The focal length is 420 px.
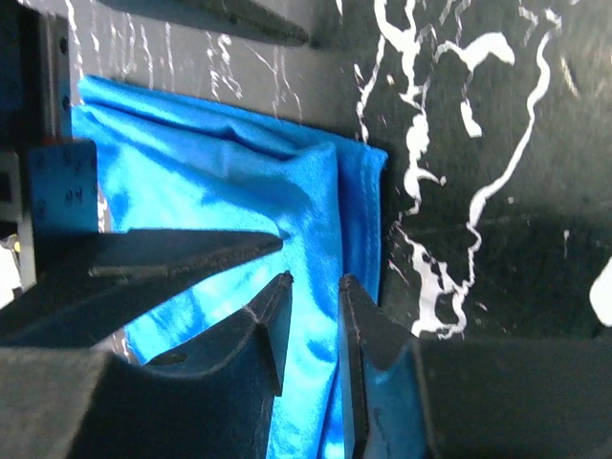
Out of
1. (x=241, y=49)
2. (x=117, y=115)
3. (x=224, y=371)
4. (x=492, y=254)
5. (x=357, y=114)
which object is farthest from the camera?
(x=117, y=115)

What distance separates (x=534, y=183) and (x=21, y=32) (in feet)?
0.55

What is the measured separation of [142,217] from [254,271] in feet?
0.42

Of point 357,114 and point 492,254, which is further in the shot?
point 357,114

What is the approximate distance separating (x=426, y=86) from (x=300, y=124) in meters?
0.06

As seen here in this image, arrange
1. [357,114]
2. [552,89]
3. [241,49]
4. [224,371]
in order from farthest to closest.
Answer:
[241,49] → [357,114] → [552,89] → [224,371]

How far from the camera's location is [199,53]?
0.725 feet

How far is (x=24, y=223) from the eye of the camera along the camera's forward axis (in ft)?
0.44

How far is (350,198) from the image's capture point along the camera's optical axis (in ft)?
0.54

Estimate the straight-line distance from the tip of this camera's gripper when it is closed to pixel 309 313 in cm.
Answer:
4.5

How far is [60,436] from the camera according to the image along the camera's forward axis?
31mm

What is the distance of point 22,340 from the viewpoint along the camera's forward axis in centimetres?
10.8

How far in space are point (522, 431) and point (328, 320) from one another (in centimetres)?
15.9

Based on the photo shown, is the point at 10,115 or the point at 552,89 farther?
the point at 10,115

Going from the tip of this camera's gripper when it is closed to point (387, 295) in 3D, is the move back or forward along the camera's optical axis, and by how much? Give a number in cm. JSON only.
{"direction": "forward", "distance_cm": 2.0}

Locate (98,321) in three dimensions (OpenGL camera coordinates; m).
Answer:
(-0.063, -0.028, -0.129)

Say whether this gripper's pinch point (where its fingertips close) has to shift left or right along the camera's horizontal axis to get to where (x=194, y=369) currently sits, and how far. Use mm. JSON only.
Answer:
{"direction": "left", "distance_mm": 20}

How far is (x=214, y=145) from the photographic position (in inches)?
8.29

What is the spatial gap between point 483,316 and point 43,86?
172mm

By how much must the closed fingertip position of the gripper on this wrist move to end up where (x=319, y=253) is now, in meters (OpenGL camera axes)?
(0.004, 0.009, -0.024)

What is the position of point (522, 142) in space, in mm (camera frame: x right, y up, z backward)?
(65, 26, -119)

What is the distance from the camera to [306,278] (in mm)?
184

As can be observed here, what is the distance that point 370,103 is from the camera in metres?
0.15

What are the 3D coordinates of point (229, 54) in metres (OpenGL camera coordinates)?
(-0.037, 0.085, -0.204)

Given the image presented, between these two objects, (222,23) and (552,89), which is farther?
(222,23)

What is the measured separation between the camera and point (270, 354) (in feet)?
0.34

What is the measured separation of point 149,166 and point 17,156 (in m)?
0.14
